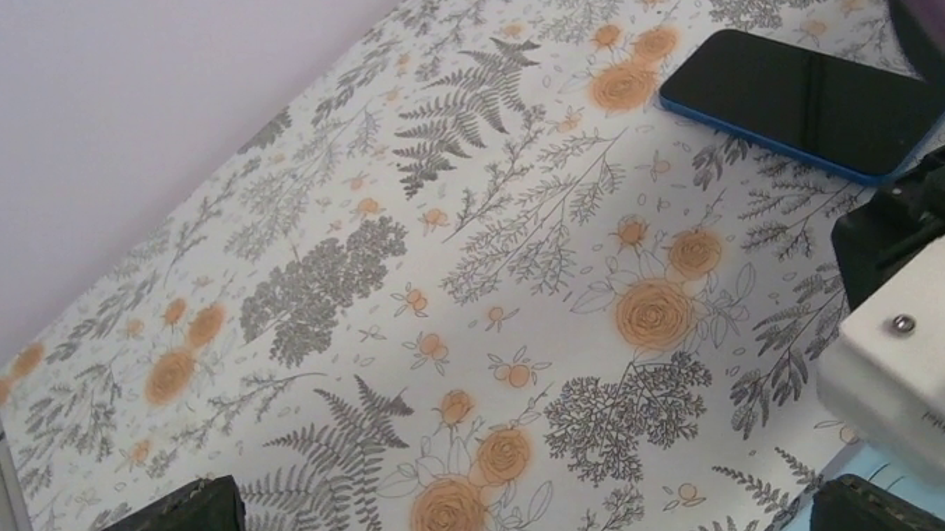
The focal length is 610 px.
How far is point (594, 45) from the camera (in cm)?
43.2
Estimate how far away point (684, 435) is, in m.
0.280
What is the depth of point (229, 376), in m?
0.393
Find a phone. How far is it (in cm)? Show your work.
Location: (843, 115)
Edge pixels: (683, 63), (922, 142)
Apparent size = √((922 - 683)² + (142 - 63)²) = 252 px
True size ≈ 14.4 cm
Depth = focal length · true size / apparent size = 610 · 14.4 / 252 = 34.9 cm
